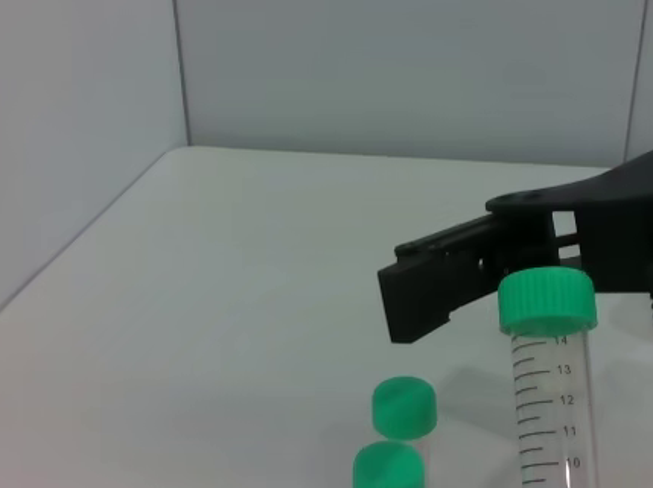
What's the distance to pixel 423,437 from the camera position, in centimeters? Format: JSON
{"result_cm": 29.6}
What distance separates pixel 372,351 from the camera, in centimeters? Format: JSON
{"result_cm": 53.3}
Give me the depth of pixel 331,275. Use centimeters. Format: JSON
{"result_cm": 61.4}
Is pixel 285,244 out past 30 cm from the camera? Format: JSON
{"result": true}
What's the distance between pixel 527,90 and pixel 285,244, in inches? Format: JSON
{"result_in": 10.1}
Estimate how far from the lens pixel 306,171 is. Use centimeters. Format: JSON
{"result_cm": 77.6}
